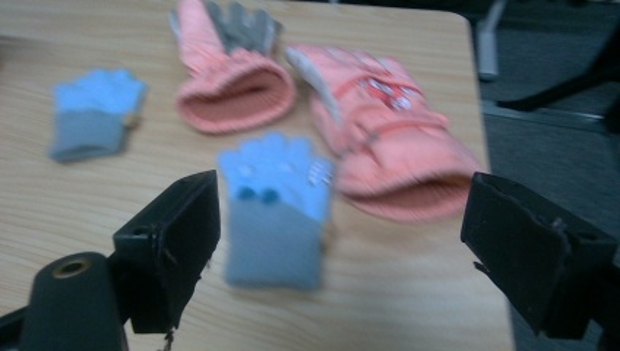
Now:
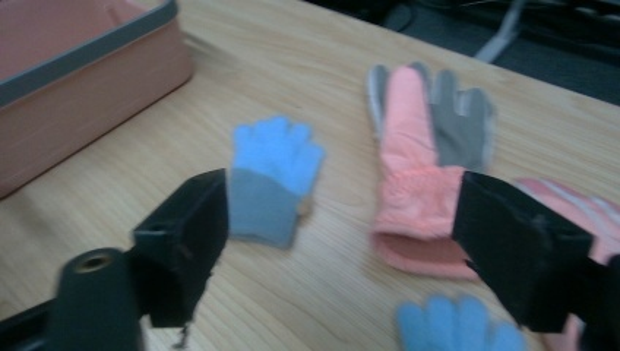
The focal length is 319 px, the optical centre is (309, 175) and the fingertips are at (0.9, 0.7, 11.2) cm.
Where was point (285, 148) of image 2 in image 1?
[106, 88]
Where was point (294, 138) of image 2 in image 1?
[114, 80]
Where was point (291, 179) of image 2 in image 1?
[115, 105]
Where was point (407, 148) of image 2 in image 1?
[198, 48]
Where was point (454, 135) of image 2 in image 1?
[239, 36]
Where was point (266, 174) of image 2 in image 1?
[90, 109]
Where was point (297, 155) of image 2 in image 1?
[118, 90]
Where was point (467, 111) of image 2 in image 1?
[253, 24]
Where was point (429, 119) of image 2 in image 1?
[214, 27]
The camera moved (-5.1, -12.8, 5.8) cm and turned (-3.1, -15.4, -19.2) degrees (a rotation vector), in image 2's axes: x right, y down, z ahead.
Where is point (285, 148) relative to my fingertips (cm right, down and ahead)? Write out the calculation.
In image 1: (106, 88)
Lens distortion: small
Corrected for the turn = (106, 88) rotated by (3.1, 15.4, 19.2) degrees = (244, 36)
Parallax in y = 36 − 148 = -112 px
Pixels from centre = 36 − 175 = -139 px
Depth = (focal length × move down − pixels from centre × move ahead) / parallax = (319 × (-12.8) − (-139) × 5.8) / (-112) = (-4083.2 − (-806.2)) / (-112) = -3277 / (-112) = 29.3 cm
Right of the camera = (x − centre x) × depth / focal length = (285 − 309) × 29.3 / 319 = -2.2 cm
Down from the camera = (y − centre y) × depth / focal length = (148 − 175) × 29.3 / 319 = -2.5 cm
From the fingertips = (right, down, depth) − fingertips = (-2.2, -2.5, 29.3) − (0.9, 0.7, 11.2) = (-3.1, -3.2, 18.1) cm
Between the fingers? no
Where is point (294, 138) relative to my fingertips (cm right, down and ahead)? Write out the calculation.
In image 1: (114, 80)
Lens distortion: small
Corrected for the turn = (114, 80) rotated by (3.1, 15.4, 19.2) degrees = (253, 31)
Parallax in y = 31 − 138 = -107 px
Pixels from centre = 31 − 175 = -144 px
Depth = (focal length × move down − pixels from centre × move ahead) / parallax = (319 × (-12.8) − (-144) × 5.8) / (-107) = (-4083.2 − (-835.2)) / (-107) = -3248 / (-107) = 30.4 cm
Right of the camera = (x − centre x) × depth / focal length = (294 − 309) × 30.4 / 319 = -1.4 cm
Down from the camera = (y − centre y) × depth / focal length = (138 − 175) × 30.4 / 319 = -3.5 cm
From the fingertips = (right, down, depth) − fingertips = (-1.4, -3.5, 30.4) − (0.9, 0.7, 11.2) = (-2.3, -4.2, 19.2) cm
Between the fingers? no
